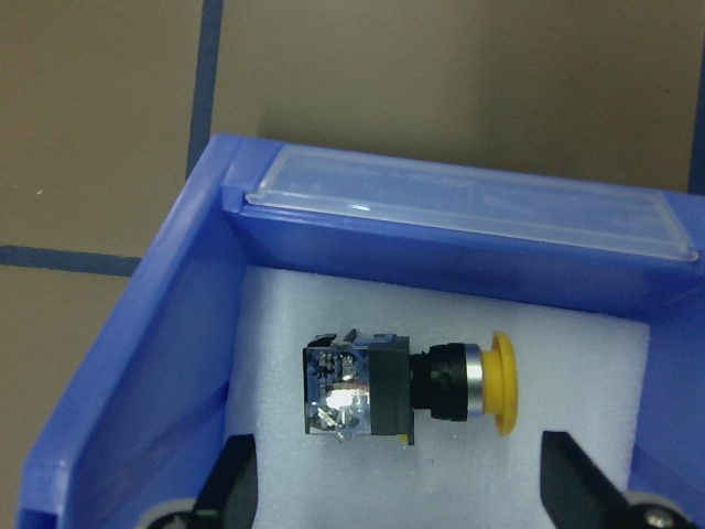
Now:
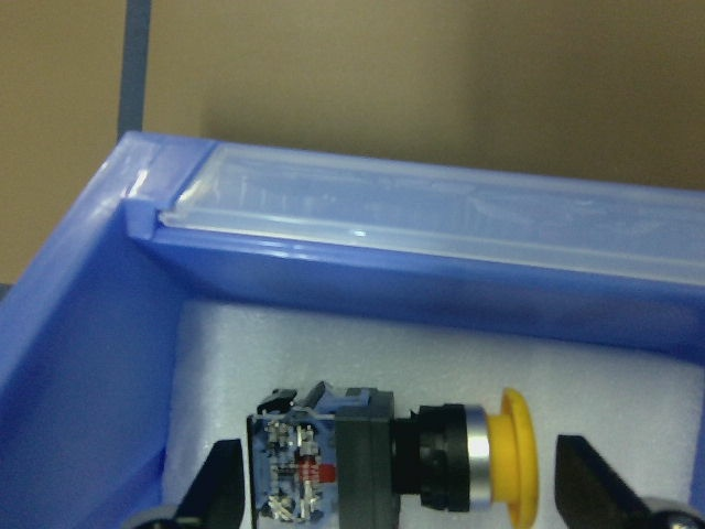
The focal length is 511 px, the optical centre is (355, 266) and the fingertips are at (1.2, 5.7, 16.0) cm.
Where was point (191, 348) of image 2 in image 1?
[252, 302]
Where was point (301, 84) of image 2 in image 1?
[338, 98]
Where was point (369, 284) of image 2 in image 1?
[396, 252]
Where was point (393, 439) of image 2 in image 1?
[411, 366]
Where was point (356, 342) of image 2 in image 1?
[381, 299]
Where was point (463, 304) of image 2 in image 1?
[465, 269]
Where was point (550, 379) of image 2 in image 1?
[530, 331]
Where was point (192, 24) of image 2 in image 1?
[252, 49]
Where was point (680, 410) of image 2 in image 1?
[630, 357]
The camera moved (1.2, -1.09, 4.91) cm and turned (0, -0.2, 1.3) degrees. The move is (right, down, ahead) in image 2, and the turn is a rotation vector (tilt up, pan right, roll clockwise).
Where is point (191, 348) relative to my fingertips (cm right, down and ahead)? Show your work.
In image 1: (252, 302)
Lens distortion: small
Without the rotation = (252, 302) rotated by (0, 0.2, -1.3) degrees = (255, 304)
Disparity in x = 255 − 191 = 64 px
Pixels from centre = 255 − 355 = -100 px
Depth = (focal length × move right − pixels from centre × move ahead) / disparity = (511 × 1.2 − (-100) × 4.91) / 64 = (613.2 − (-491)) / 64 = 1104.2 / 64 = 17.3 cm
Right of the camera = (x − centre x) × depth / focal length = (191 − 355) × 17.3 / 511 = -5.6 cm
Down from the camera = (y − centre y) × depth / focal length = (348 − 266) × 17.3 / 511 = 2.8 cm
Offset = (right, down, depth) − fingertips = (-5.6, 2.8, 17.3) − (1.2, 5.7, 16.0) = (-6.8, -2.9, 1.3) cm
Between the fingers? no
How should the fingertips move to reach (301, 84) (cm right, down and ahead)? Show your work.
In image 1: (338, 98)
Lens distortion: small
Without the rotation = (338, 98) rotated by (0, 0.2, -1.3) degrees = (336, 98)
Disparity in x = 336 − 301 = 35 px
Pixels from centre = 336 − 355 = -19 px
Depth = (focal length × move right − pixels from centre × move ahead) / disparity = (511 × 1.2 − (-19) × 4.91) / 35 = (613.2 − (-93.29)) / 35 = 706.49 / 35 = 20.2 cm
Right of the camera = (x − centre x) × depth / focal length = (301 − 355) × 20.2 / 511 = -2.1 cm
Down from the camera = (y − centre y) × depth / focal length = (84 − 266) × 20.2 / 511 = -7.2 cm
Offset = (right, down, depth) − fingertips = (-2.1, -7.2, 20.2) − (1.2, 5.7, 16.0) = (-3.3, -12.9, 4.2) cm
Between the fingers? no
